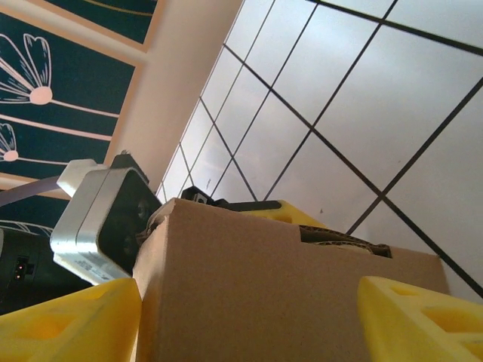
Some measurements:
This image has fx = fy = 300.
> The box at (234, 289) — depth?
8.6 cm
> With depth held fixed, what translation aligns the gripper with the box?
0.4 cm left, 0.7 cm up
